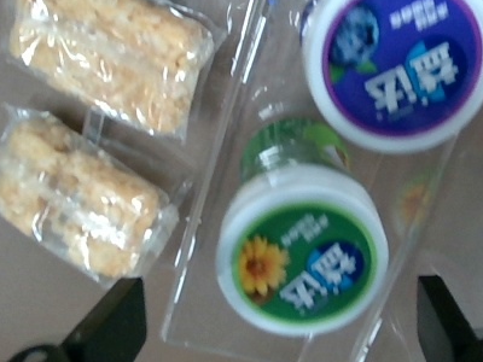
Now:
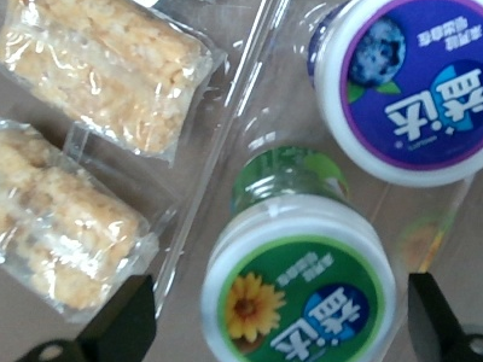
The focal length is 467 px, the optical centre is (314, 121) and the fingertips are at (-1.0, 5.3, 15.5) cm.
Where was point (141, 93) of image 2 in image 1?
[150, 77]
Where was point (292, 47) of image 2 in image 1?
[286, 24]
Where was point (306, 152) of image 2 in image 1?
[305, 123]
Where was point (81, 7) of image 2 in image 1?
[86, 0]
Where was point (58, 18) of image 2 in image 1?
[65, 12]
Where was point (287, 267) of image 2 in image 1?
[289, 229]
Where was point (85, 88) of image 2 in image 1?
[97, 76]
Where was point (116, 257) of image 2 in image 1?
[141, 229]
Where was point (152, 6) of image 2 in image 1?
out of view
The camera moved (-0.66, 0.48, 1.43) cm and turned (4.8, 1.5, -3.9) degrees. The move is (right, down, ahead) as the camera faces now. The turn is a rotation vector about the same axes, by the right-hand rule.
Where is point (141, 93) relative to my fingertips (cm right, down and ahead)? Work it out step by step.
In image 1: (150, 77)
Lens distortion: small
With the camera's turn undone = (150, 77) rotated by (-4.8, -1.5, 3.9) degrees = (139, 104)
Disparity in y = 104 − 93 = 11 px
Pixels from centre = 104 − 121 = -17 px
Depth = (focal length × move down − pixels from centre × move ahead) ÷ disparity = (467 × 0.48 − (-17) × 1.43) ÷ 11 = (224.16 − (-24.31)) ÷ 11 = 248.47 ÷ 11 = 22.6 cm
Right of the camera = (x − centre x) × depth ÷ focal length = (141 − 314) × 22.6 ÷ 467 = -8.4 cm
Down from the camera = (y − centre y) × depth ÷ focal length = (93 − 121) × 22.6 ÷ 467 = -1.4 cm
From the fingertips = (right, down, depth) − fingertips = (-8.4, -1.4, 22.6) − (-1.0, 5.3, 15.5) = (-7.4, -6.7, 7.1) cm
Between the fingers? no
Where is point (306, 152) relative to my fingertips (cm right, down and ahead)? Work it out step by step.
In image 1: (305, 123)
Lens distortion: small
With the camera's turn undone = (305, 123) rotated by (-4.8, -1.5, 3.9) degrees = (291, 161)
Disparity in x = 291 − 306 = -15 px
Pixels from centre = 291 − 314 = -23 px
Depth = (focal length × move right − pixels from centre × move ahead) ÷ disparity = (467 × (-0.66) − (-23) × 1.43) ÷ (-15) = (-308.22 − (-32.89)) ÷ (-15) = -275.33 ÷ (-15) = 18.4 cm
Right of the camera = (x − centre x) × depth ÷ focal length = (306 − 314) × 18.4 ÷ 467 = -0.3 cm
Down from the camera = (y − centre y) × depth ÷ focal length = (152 − 121) × 18.4 ÷ 467 = 1.2 cm
From the fingertips = (right, down, depth) − fingertips = (-0.3, 1.2, 18.4) − (-1.0, 5.3, 15.5) = (0.7, -4.1, 2.9) cm
Between the fingers? no
